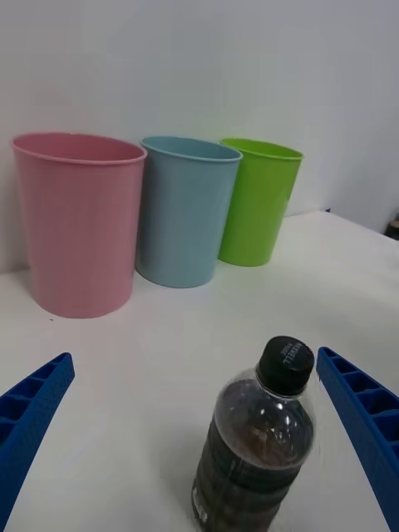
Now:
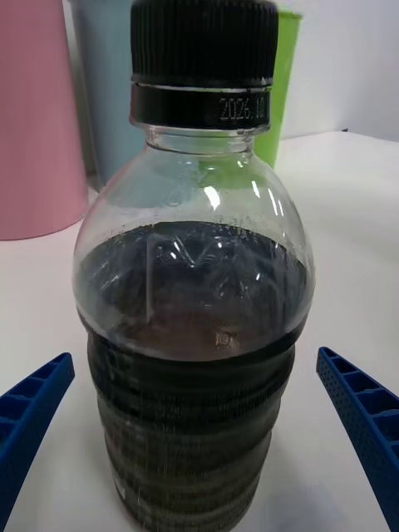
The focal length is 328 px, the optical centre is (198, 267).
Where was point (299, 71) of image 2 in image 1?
hidden
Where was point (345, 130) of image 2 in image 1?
[328, 210]
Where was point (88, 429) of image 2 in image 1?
[168, 475]
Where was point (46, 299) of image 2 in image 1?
[119, 374]
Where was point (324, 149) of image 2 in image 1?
[311, 231]
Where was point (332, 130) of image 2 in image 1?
[317, 209]
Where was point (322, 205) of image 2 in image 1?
[308, 297]
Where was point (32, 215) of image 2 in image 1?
[98, 300]
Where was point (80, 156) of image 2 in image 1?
[135, 254]
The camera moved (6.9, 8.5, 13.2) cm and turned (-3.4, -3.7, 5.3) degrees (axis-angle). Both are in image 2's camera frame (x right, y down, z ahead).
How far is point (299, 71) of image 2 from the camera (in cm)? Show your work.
Match in image 1: hidden, so can't triangulate
Depth ≈ 71.0 cm
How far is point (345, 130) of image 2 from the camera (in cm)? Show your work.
Match in image 1: (328, 210)
Lens distortion: small
Corrected for the turn = (328, 210) rotated by (3.4, 3.7, -5.3) degrees = (348, 174)
Disparity in y = 174 - 130 = 44 px
Pixels from centre = 174 - 267 = -93 px
Depth = (focal length · move down - pixels from centre · move ahead) / disparity = (328 · 8.5 - (-93) · 13.2) / 44 = (2788 - (-1227.6)) / 44 = 4015.6 / 44 = 91.3 cm
